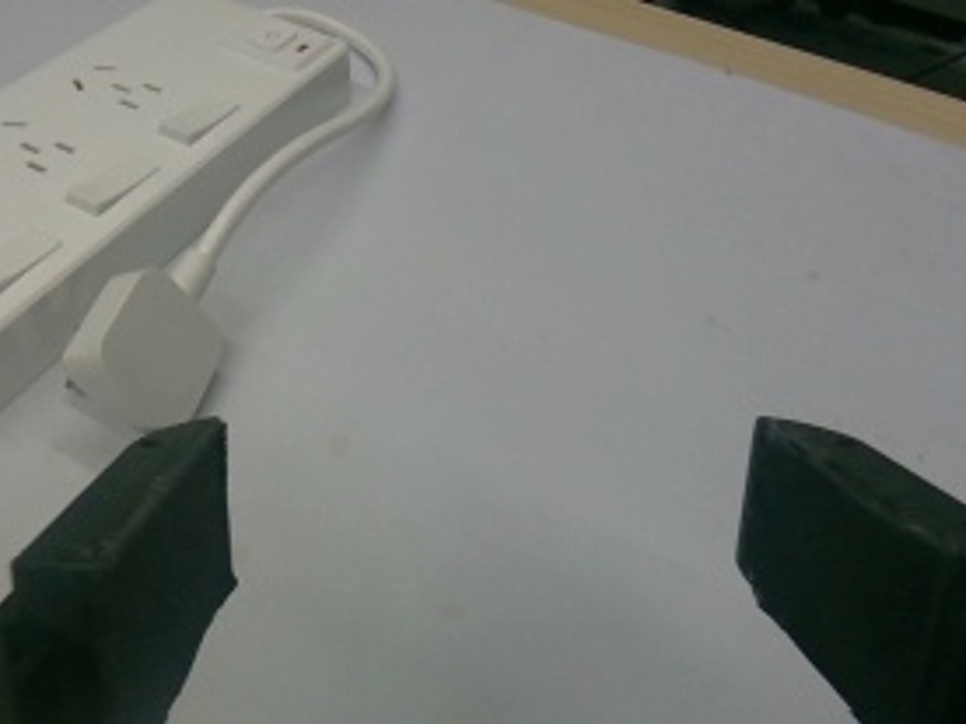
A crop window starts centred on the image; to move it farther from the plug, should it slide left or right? Right
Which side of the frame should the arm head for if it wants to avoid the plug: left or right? Right
